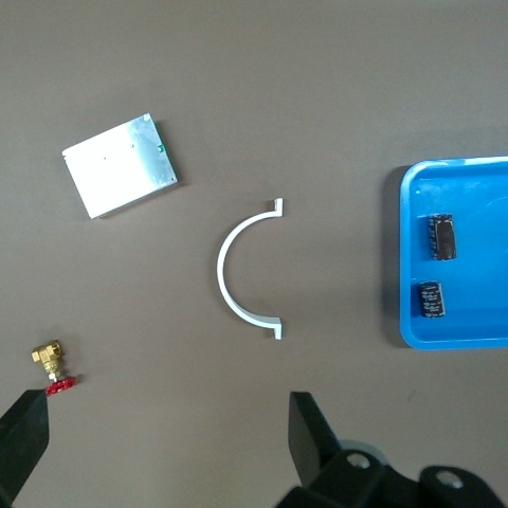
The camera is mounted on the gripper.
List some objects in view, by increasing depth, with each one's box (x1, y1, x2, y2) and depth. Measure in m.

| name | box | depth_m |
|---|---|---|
| silver metal box | [62, 113, 177, 218] | 0.550 |
| black rectangular component | [428, 214, 456, 260] | 0.557 |
| black rectangular component | [418, 282, 446, 318] | 0.570 |
| white curved handle | [217, 198, 284, 340] | 0.587 |
| brass valve | [32, 341, 65, 382] | 0.603 |

